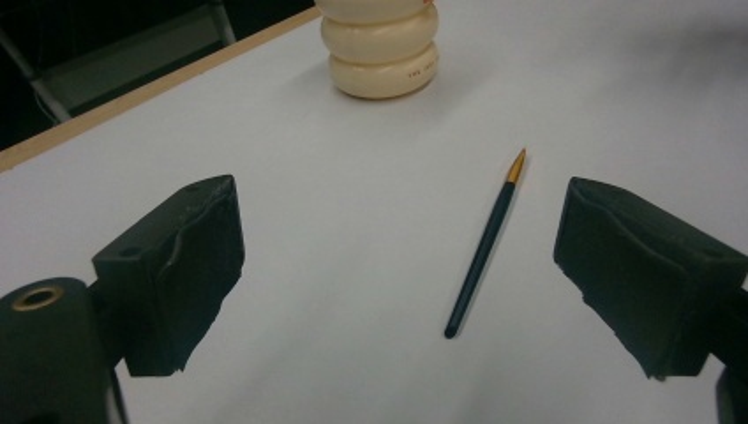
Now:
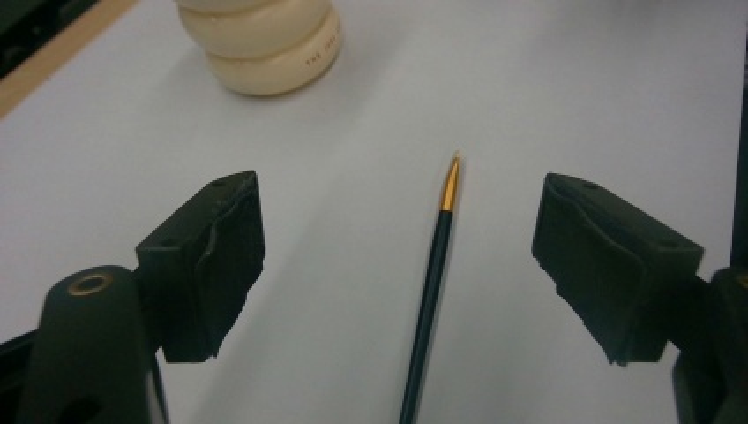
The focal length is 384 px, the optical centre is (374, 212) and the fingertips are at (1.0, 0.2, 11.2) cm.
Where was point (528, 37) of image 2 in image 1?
[596, 82]
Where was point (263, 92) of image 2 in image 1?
[367, 95]
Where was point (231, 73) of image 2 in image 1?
[347, 75]
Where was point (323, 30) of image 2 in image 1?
[426, 55]
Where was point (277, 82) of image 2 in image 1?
[382, 86]
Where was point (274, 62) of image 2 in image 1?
[382, 71]
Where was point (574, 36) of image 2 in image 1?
[637, 85]
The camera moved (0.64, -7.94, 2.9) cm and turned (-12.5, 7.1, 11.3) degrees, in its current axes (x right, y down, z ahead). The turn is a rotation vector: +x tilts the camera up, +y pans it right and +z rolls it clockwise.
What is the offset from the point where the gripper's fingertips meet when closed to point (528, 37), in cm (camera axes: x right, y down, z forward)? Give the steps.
Same point in image 1: (596, 82)
Lens distortion: small
With the camera's turn undone = (596, 82) rotated by (12.5, -7.1, -11.3) degrees = (519, -49)
Parallax in y = -49 - 37 = -86 px
Pixels from centre = -49 - 212 = -261 px
Depth = (focal length · move down - pixels from centre · move ahead) / parallax = (384 · (-7.94) - (-261) · 2.9) / (-86) = (-3048.96 - (-756.9)) / (-86) = -2292.06 / (-86) = 26.7 cm
Right of the camera ≈ 10.8 cm
Down from the camera ≈ -12.2 cm
From the fingertips = (right, down, depth) - fingertips = (10.8, -12.2, 26.7) - (1.0, 0.2, 11.2) = (9.8, -12.4, 15.5) cm
Would closing now pinch that exact spot? no
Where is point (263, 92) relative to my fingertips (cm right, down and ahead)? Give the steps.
Same point in image 1: (367, 95)
Lens distortion: small
With the camera's turn undone = (367, 95) rotated by (12.5, -7.1, -11.3) degrees = (282, 2)
Parallax in y = 2 - 92 = -90 px
Pixels from centre = 2 - 212 = -210 px
Depth = (focal length · move down - pixels from centre · move ahead) / parallax = (384 · (-7.94) - (-210) · 2.9) / (-90) = (-3048.96 - (-609)) / (-90) = -2439.96 / (-90) = 27.1 cm
Right of the camera = (x - centre x) · depth / focal length = (263 - 374) · 27.1 / 384 = -7.8 cm
Down from the camera = (y - centre y) · depth / focal length = (92 - 212) · 27.1 / 384 = -8.5 cm
From the fingertips = (right, down, depth) - fingertips = (-7.8, -8.5, 27.1) - (1.0, 0.2, 11.2) = (-8.8, -8.7, 15.9) cm
Would closing now pinch that exact spot? no
